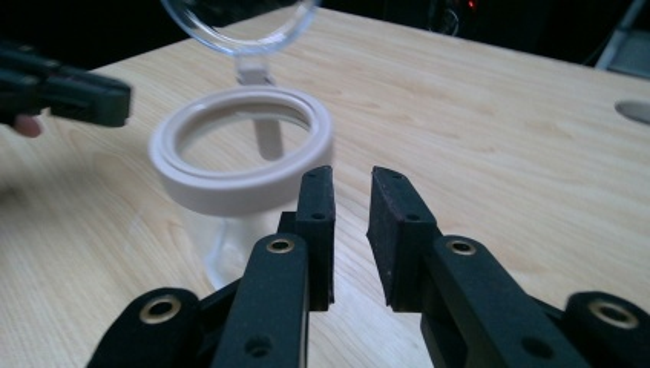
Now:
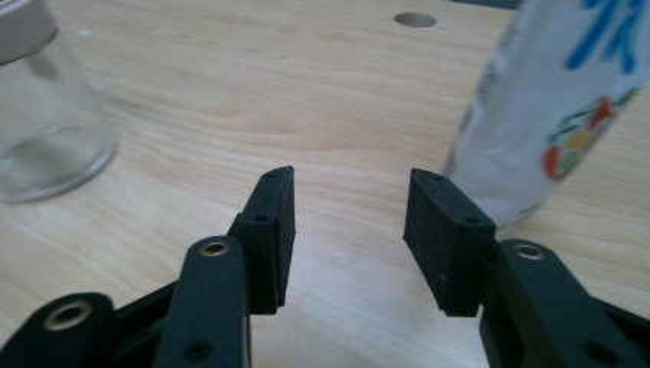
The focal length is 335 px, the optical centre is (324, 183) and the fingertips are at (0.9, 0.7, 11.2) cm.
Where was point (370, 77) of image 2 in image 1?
[609, 199]
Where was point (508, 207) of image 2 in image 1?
out of view
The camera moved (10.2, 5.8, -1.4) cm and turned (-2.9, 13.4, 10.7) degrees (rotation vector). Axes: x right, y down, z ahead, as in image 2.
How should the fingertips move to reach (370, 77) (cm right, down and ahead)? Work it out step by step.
Same point in image 1: (609, 199)
Lens distortion: small
Corrected for the turn = (609, 199) rotated by (2.9, -13.4, -10.7) degrees = (492, 142)
Shift in x = 492 - 370 = 122 px
Pixels from centre = 492 - 324 = 168 px
Depth = (focal length · move right - pixels from centre · move ahead) / shift = (335 · 10.2 - 168 · (-1.4)) / 122 = (3417 - (-235.2)) / 122 = 3652.2 / 122 = 29.9 cm
Right of the camera = (x - centre x) · depth / focal length = (370 - 324) · 29.9 / 335 = 4.1 cm
Down from the camera = (y - centre y) · depth / focal length = (77 - 183) · 29.9 / 335 = -9.5 cm
From the fingertips = (right, down, depth) - fingertips = (4.1, -9.5, 29.9) - (0.9, 0.7, 11.2) = (3.2, -10.2, 18.7) cm
Is that point where the fingertips would close? no
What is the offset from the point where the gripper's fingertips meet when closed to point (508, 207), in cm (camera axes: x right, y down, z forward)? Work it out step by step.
Same point in image 1: out of view, so can't triangulate
Depth by eye ≈ 13.6 cm
Right of the camera = (x - centre x) · depth / focal length = (508 - 324) · 13.6 / 335 = 7.5 cm
Down from the camera = (y - centre y) · depth / focal length = (207 - 183) · 13.6 / 335 = 1.0 cm
From the fingertips = (right, down, depth) - fingertips = (7.5, 1.0, 13.6) - (0.9, 0.7, 11.2) = (6.6, 0.3, 2.4) cm
Is that point where the fingertips would close? no
